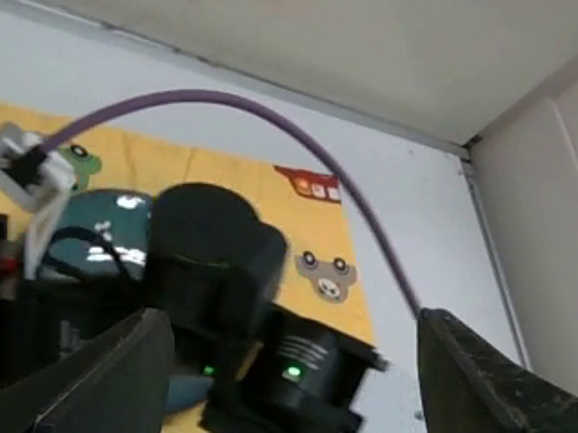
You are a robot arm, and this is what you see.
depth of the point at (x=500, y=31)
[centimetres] around 92.6 cm
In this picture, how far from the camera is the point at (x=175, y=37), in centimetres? around 83.8 cm
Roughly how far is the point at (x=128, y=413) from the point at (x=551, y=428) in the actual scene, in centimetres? around 6.8 cm
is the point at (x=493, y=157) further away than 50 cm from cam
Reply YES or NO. YES
